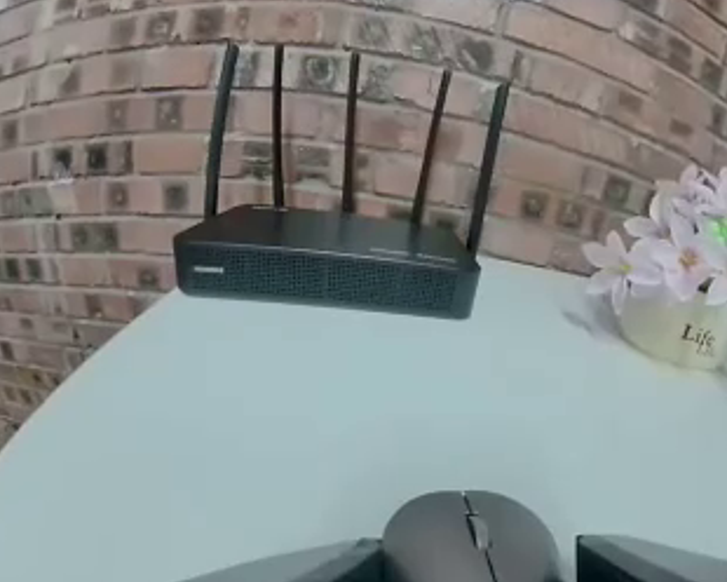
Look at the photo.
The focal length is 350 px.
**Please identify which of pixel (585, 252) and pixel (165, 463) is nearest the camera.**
pixel (165, 463)

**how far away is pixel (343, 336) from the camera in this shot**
256 millimetres

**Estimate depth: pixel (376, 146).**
497 millimetres

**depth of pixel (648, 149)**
431 millimetres

